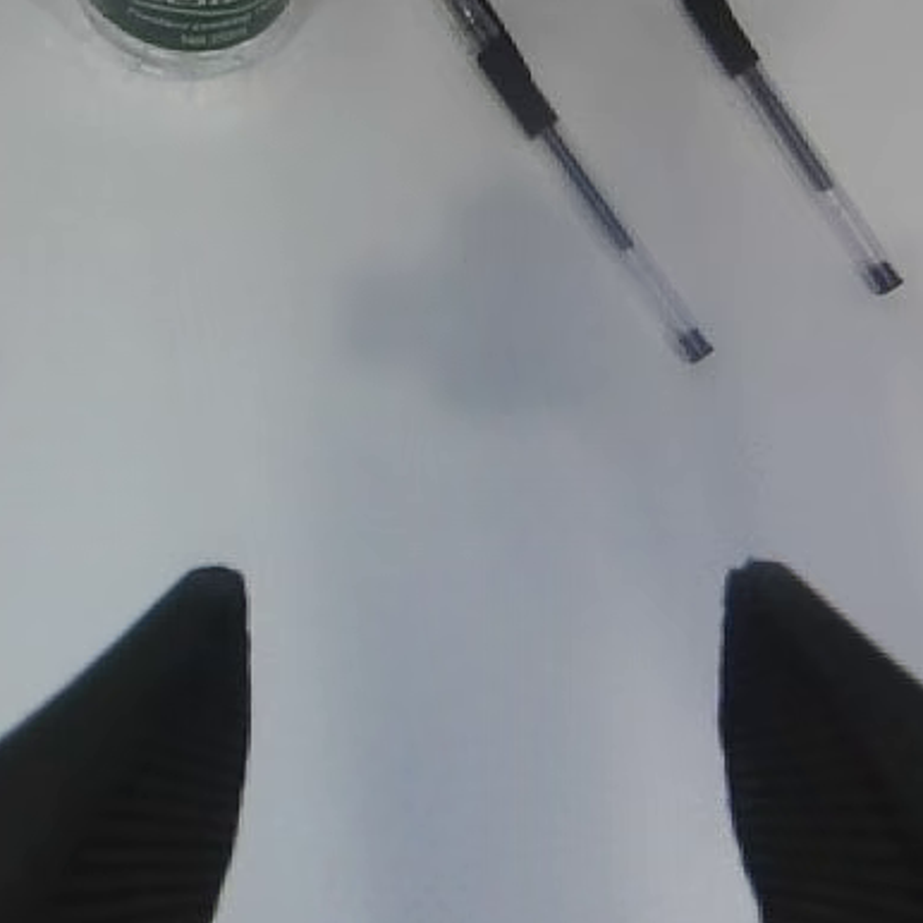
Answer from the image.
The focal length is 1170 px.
- Where does the pens at (x=551, y=139) sit laterally compared with the fingertips?
- 2.1 cm right, roughly.
- What's the forward offset of the pens at (x=551, y=139) from the fingertips along the tool axis?
- Around 24.8 cm forward.
